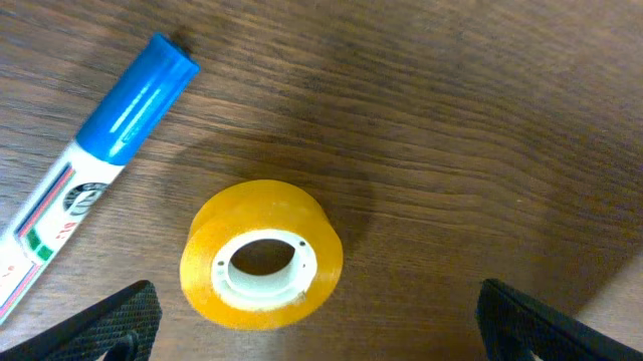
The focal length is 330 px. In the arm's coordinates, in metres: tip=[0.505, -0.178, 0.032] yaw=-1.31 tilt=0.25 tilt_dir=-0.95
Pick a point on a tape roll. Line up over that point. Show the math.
Tape roll: pixel (262, 254)
Going straight down, the gripper lands at: (305, 256)
Gap right in the image ≈ -0.014 m
Gap up in the image ≈ -0.010 m
Image right, in the arm's axes = (cos(yaw), sin(yaw)) = (cos(-1.31), sin(-1.31)) = (0.258, -0.966)
Image up, in the arm's axes = (-sin(yaw), cos(yaw)) = (0.966, 0.258)
Move = gap right · image right + gap up · image up = -0.014 · (0.258, -0.966) + (-0.010) · (0.966, 0.258) = (-0.013, 0.011) m
New position = tip + move = (0.505, -0.178) + (-0.013, 0.011) = (0.492, -0.167) m
Length of the move = √((-0.013)² + 0.011²) = 0.017 m
Lined up to begin with (within 0.02 m)? 0.017 < 0.02, so yes
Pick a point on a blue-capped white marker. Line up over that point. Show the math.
Blue-capped white marker: pixel (100, 171)
Going straight down, the gripper lands at: (305, 256)
Gap right in the image ≈ -0.059 m
Gap up in the image ≈ 0.033 m
Image right, in the arm's axes = (cos(yaw), sin(yaw)) = (cos(-1.31), sin(-1.31)) = (0.258, -0.966)
Image up, in the arm's axes = (-sin(yaw), cos(yaw)) = (0.966, 0.258)
Move = gap right · image right + gap up · image up = -0.059 · (0.258, -0.966) + 0.033 · (0.966, 0.258) = (0.017, 0.066) m
New position = tip + move = (0.505, -0.178) + (0.017, 0.066) = (0.522, -0.112) m
Length of the move = √(0.017² + 0.066²) = 0.068 m
Lined up to begin with (within 0.02 m)? 0.068 ≥ 0.02, so no
